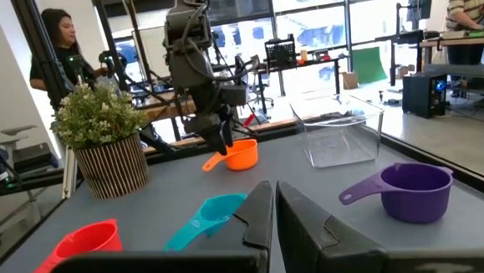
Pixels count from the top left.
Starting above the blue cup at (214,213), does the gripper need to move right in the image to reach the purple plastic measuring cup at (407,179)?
Yes.

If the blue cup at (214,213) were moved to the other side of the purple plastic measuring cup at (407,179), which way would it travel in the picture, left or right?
Right.

